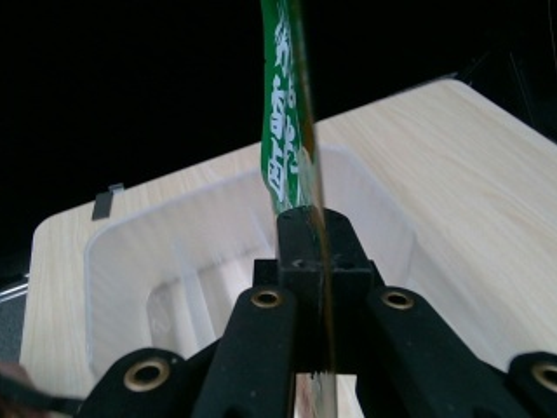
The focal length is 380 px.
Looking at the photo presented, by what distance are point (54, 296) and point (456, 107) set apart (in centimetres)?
53.8

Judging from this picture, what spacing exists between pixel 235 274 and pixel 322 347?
0.302m

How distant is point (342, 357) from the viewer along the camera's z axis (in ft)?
0.257

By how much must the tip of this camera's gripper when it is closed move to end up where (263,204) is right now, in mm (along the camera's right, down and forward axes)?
(-21, -11, 249)

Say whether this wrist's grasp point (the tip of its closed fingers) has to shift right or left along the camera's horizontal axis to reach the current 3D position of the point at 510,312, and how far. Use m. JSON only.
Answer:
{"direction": "right", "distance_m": 0.186}

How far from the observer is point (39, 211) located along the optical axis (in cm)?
100.6

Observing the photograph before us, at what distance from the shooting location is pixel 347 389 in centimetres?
29.3

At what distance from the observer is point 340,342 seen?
78 mm

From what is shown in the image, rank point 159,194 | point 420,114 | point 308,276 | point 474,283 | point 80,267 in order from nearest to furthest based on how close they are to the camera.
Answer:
point 308,276 < point 474,283 < point 80,267 < point 159,194 < point 420,114

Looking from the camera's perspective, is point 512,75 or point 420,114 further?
point 512,75

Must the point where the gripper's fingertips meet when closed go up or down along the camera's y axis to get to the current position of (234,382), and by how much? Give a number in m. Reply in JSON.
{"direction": "down", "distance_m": 0.017}

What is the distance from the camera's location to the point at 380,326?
64 mm

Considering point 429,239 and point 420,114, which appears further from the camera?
point 420,114

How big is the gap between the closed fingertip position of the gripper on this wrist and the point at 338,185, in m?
0.260

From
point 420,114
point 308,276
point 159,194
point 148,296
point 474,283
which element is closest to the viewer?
point 308,276

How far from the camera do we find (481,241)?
365mm

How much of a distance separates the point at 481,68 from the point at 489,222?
102.4 cm

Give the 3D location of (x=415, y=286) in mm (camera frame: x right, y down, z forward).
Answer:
(123, 70, 343)

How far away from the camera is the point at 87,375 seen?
328 mm

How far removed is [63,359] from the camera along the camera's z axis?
341 mm

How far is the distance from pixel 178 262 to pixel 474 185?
32.3 centimetres

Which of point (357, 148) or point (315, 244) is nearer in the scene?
point (315, 244)

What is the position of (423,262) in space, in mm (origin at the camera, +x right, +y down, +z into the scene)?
(137, 50, 358)

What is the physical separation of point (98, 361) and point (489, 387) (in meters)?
0.257

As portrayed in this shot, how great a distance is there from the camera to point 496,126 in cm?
47.2

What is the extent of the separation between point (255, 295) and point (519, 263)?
0.354 metres

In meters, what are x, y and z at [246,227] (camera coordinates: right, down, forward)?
(-0.032, 0.018, 0.370)
